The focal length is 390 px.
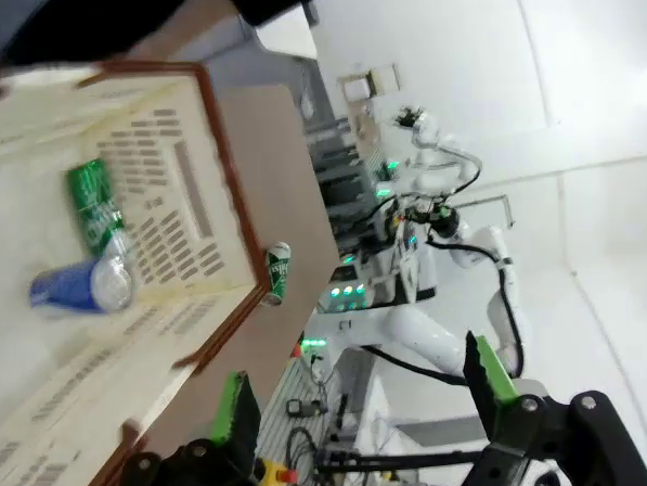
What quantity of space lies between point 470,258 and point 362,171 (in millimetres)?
1536

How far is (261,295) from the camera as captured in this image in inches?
16.31

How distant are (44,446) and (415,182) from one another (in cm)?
297.8

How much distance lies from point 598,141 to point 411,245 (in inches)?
103.39

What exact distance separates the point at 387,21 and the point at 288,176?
3550mm

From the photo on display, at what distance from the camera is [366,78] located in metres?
2.647

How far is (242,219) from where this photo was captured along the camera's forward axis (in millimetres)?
405

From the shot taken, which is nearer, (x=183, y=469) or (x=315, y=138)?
(x=183, y=469)

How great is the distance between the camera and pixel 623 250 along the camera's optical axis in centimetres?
381.4

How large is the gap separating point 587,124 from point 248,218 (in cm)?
441.9

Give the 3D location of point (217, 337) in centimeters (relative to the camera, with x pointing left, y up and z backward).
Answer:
(9.4, -8.3, -33.1)

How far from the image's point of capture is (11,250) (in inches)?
12.50

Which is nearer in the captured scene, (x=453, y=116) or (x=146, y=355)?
(x=146, y=355)

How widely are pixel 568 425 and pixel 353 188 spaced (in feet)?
9.508

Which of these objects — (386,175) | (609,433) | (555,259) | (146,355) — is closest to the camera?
(609,433)

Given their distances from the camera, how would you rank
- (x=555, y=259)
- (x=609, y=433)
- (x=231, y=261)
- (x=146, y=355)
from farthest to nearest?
(x=555, y=259) → (x=231, y=261) → (x=146, y=355) → (x=609, y=433)

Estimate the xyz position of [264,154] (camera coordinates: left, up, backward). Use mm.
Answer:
(140, 211, -917)

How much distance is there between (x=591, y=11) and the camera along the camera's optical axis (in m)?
2.898

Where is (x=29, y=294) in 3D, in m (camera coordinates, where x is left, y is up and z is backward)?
(0.311, -0.053, -0.332)

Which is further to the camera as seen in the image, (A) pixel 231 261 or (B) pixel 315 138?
(B) pixel 315 138

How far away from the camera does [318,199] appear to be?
1.202 metres

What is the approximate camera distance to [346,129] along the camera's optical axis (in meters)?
2.661

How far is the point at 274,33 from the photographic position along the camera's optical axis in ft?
3.665
